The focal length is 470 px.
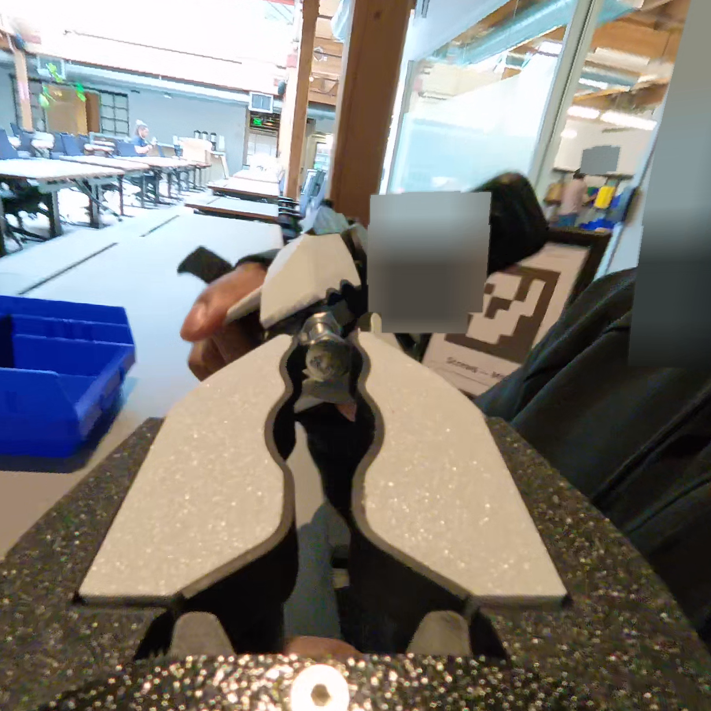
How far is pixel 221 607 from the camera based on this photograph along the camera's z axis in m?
0.063

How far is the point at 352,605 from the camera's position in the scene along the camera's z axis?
347 millimetres

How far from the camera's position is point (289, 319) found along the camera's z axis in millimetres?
154

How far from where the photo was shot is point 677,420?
267mm

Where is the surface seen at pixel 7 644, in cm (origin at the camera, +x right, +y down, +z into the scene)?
(-4.3, 3.6, 5.3)

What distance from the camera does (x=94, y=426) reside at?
20.03 inches

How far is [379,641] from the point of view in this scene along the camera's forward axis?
0.306m

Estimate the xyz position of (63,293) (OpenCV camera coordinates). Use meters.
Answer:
(-0.633, -0.124, 0.970)

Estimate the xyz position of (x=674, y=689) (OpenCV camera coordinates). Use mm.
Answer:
(37, 40, 55)

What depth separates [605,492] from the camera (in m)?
0.272

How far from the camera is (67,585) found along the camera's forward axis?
0.196 feet

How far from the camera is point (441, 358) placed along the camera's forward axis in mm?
839
